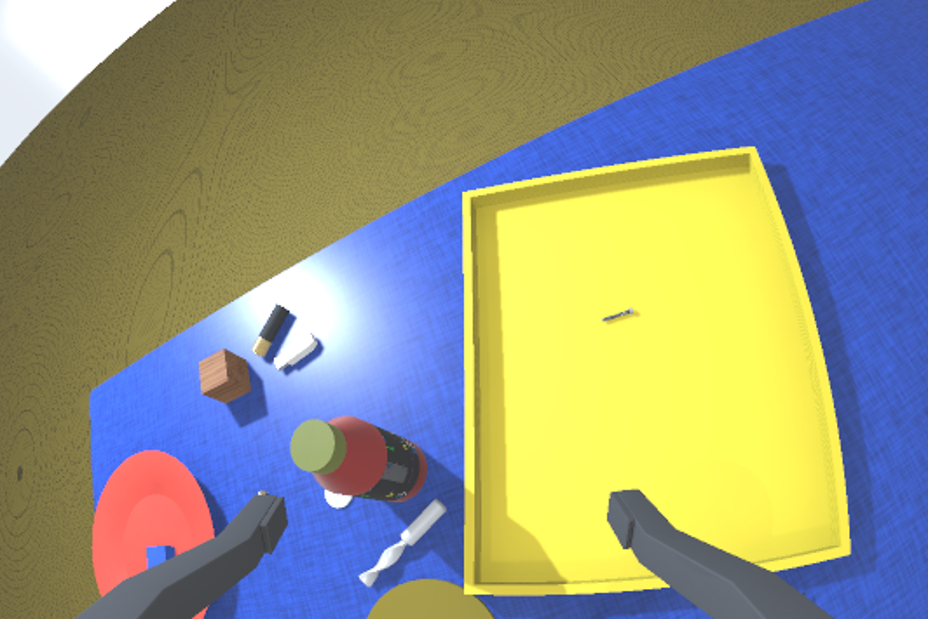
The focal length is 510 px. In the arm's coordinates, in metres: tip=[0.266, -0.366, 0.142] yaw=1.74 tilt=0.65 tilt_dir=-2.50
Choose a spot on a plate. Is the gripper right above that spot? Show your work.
Plate: pixel (147, 516)
Where the gripper would land, going straight down: (538, 519)
Error right in the picture ~ -0.383 m
Error up in the picture ~ -0.013 m
Picture right, in the arm's axes = (cos(yaw), sin(yaw)) = (cos(1.74), sin(1.74)) = (-0.168, 0.986)
Picture up, in the arm's axes = (-sin(yaw), cos(yaw)) = (-0.986, -0.168)
Move = error right * picture right + error up * picture up = -0.383 * (-0.168, 0.986) + (-0.013) * (-0.986, -0.168) = (0.077, -0.375) m
New position = tip + move = (0.266, -0.366) + (0.077, -0.375) = (0.343, -0.741) m
Distance to move = sqrt(0.077**2 + (-0.375)**2) = 0.383 m
Lined up (within 0.02 m)? 0.383 >= 0.02, so no
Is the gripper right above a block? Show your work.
Block: pixel (159, 555)
Where the gripper would land, going straight down: (538, 519)
Error right in the picture ~ -0.343 m
Error up in the picture ~ -0.048 m
Picture right, in the arm's axes = (cos(yaw), sin(yaw)) = (cos(1.74), sin(1.74)) = (-0.168, 0.986)
Picture up, in the arm's axes = (-sin(yaw), cos(yaw)) = (-0.986, -0.168)
Move = error right * picture right + error up * picture up = -0.343 * (-0.168, 0.986) + (-0.048) * (-0.986, -0.168) = (0.105, -0.330) m
New position = tip + move = (0.266, -0.366) + (0.105, -0.330) = (0.371, -0.696) m
Distance to move = sqrt(0.105**2 + (-0.330)**2) = 0.346 m
Lined up (within 0.02 m)? 0.346 >= 0.02, so no
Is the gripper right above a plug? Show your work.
Plug: pixel (295, 351)
Where the gripper would land, going straight down: (538, 519)
Error right in the picture ~ -0.199 m
Error up in the picture ~ 0.145 m
Picture right, in the arm's axes = (cos(yaw), sin(yaw)) = (cos(1.74), sin(1.74)) = (-0.168, 0.986)
Picture up, in the arm's axes = (-sin(yaw), cos(yaw)) = (-0.986, -0.168)
Move = error right * picture right + error up * picture up = -0.199 * (-0.168, 0.986) + 0.145 * (-0.986, -0.168) = (-0.110, -0.221) m
New position = tip + move = (0.266, -0.366) + (-0.110, -0.221) = (0.156, -0.587) m
Distance to move = sqrt((-0.110)**2 + (-0.221)**2) = 0.247 m
Lined up (within 0.02 m)? 0.247 >= 0.02, so no
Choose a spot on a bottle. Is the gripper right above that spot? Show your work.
Bottle: pixel (360, 459)
Where the gripper would land, going straight down: (538, 519)
Error right in the picture ~ -0.086 m
Error up in the picture ~ 0.036 m
Picture right, in the arm's axes = (cos(yaw), sin(yaw)) = (cos(1.74), sin(1.74)) = (-0.168, 0.986)
Picture up, in the arm's axes = (-sin(yaw), cos(yaw)) = (-0.986, -0.168)
Move = error right * picture right + error up * picture up = -0.086 * (-0.168, 0.986) + 0.036 * (-0.986, -0.168) = (-0.021, -0.091) m
New position = tip + move = (0.266, -0.366) + (-0.021, -0.091) = (0.245, -0.457) m
Distance to move = sqrt((-0.021)**2 + (-0.091)**2) = 0.093 m
Lined up (within 0.02 m)? 0.093 >= 0.02, so no
